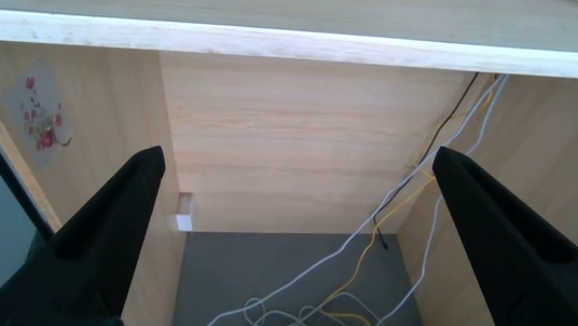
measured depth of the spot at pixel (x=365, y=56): 23.8 cm
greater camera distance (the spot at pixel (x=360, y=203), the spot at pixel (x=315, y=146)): the spot at pixel (x=360, y=203)
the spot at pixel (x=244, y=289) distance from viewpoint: 102.6 cm
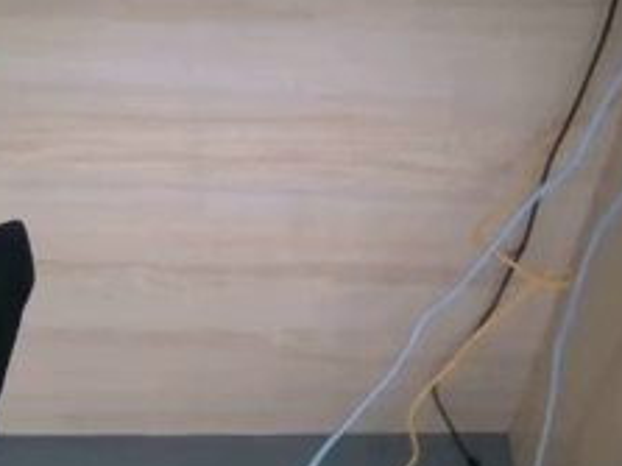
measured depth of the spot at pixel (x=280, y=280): 99.4 cm
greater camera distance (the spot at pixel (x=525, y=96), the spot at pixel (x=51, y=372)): the spot at pixel (x=51, y=372)
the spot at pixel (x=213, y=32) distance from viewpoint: 79.3 cm
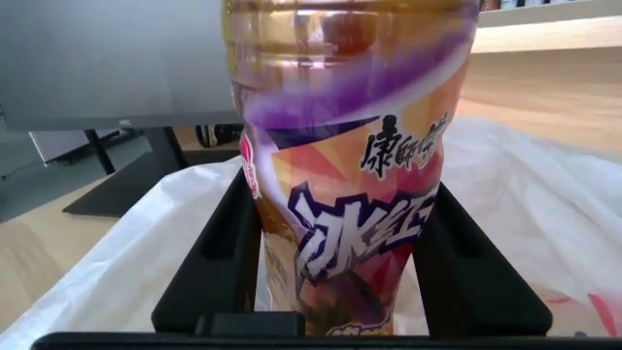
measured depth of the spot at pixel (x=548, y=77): 28.6 cm
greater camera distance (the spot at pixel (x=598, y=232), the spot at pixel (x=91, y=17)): the spot at pixel (x=91, y=17)
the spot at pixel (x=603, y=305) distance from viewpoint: 14.7 cm
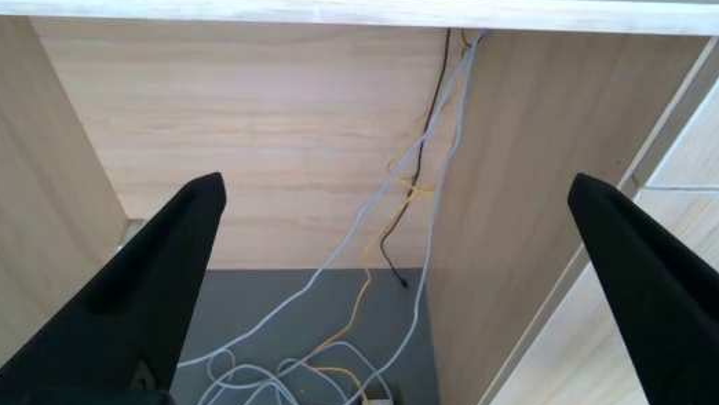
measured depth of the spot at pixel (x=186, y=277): 10.8 cm
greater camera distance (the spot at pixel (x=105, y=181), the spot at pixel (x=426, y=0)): the spot at pixel (x=105, y=181)
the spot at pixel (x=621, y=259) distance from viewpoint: 10.6 cm
